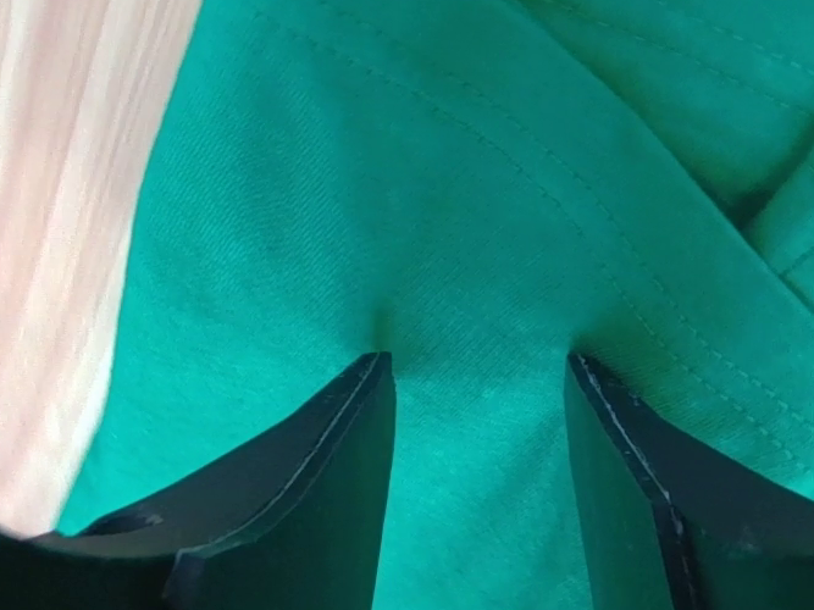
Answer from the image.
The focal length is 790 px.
To bring the tool in line with the green cloth at (561, 123), nudge it right.
Measured along the approach axis, the fingertips are short of the green cloth at (561, 123) by 0.018 m.
